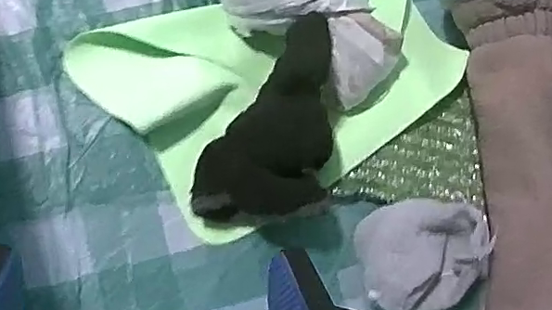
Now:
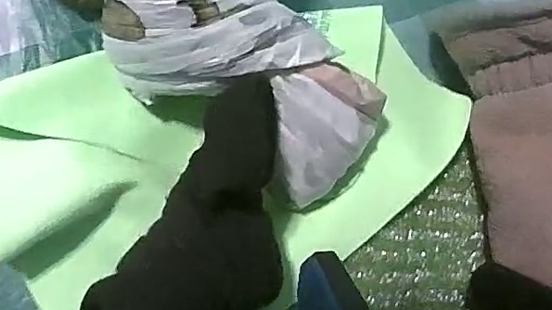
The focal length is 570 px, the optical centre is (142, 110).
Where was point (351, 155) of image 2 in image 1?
[380, 73]
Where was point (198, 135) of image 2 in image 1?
[278, 64]
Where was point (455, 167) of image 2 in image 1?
[457, 99]
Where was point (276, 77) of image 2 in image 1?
[331, 17]
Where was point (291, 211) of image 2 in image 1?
[340, 112]
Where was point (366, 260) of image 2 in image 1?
[391, 154]
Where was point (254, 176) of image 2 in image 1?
[315, 73]
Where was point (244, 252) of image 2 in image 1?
[308, 122]
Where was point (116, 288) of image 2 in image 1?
[225, 140]
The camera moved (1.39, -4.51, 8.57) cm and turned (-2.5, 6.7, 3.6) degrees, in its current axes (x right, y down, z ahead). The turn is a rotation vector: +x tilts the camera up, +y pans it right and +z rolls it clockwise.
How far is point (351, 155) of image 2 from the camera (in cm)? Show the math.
Match in image 1: (380, 73)
Lens distortion: too large to triangulate
Depth by eye ≈ 15.8 cm
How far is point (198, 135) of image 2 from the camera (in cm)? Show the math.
Match in image 1: (278, 64)
Lens distortion: small
Corrected for the turn = (278, 64) rotated by (2.5, -6.7, -3.6) degrees = (206, 34)
Parallax in y = 34 - 135 = -101 px
Pixels from centre = 34 - 110 = -76 px
Depth = (focal length × move down - pixels from centre × move ahead) / parallax = (570 × (-4.51) - (-76) × 8.57) / (-101) = (-2570.7 - (-651.32)) / (-101) = -1919.38 / (-101) = 19.0 cm
